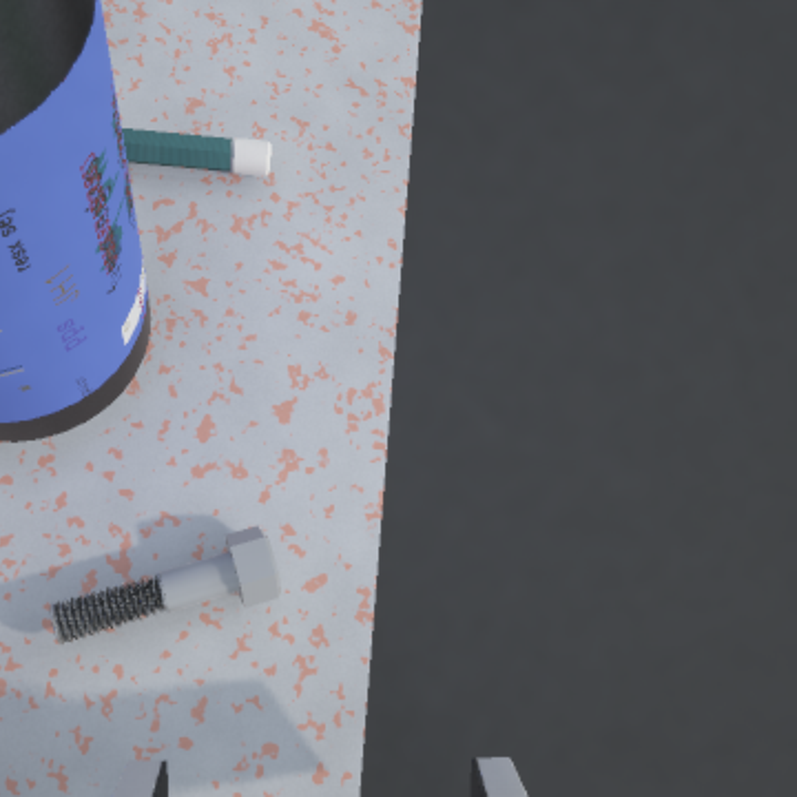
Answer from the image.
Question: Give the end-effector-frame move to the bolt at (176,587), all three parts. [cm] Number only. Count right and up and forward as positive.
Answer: [-3.3, 3.2, 2.9]

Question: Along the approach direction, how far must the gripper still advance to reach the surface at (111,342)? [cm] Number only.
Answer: 4.1

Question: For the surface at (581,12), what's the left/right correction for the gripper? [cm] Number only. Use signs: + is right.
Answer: 9.4

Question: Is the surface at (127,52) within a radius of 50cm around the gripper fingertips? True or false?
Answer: true

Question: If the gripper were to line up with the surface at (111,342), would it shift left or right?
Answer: left

